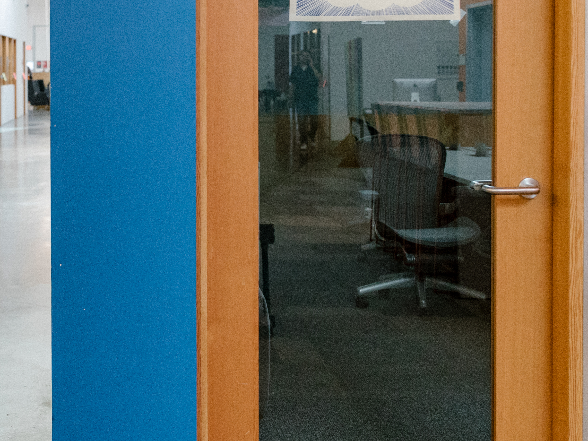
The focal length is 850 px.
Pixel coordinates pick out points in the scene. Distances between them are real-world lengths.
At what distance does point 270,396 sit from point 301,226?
46 centimetres

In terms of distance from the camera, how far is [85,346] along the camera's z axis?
2.17 metres

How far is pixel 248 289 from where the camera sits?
2.33 m

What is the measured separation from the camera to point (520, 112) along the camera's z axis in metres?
2.40

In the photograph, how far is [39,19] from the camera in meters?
28.0

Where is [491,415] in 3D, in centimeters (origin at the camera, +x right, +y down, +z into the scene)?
(49, 50, 251)

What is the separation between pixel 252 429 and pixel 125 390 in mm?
373

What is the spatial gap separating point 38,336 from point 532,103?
267 centimetres

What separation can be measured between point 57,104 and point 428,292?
1.11m

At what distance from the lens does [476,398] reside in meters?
2.51

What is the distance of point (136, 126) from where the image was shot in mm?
2095

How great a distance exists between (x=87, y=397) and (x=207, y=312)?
0.38 metres

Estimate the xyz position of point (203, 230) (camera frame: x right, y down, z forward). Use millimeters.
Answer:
(-236, 26, 2201)

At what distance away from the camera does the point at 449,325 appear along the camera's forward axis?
246cm

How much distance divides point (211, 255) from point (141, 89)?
492 millimetres

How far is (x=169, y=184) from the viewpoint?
2.14m

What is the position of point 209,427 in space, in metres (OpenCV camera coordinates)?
(-0.23, 0.54, 2.34)

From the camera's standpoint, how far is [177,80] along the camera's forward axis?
2098 millimetres
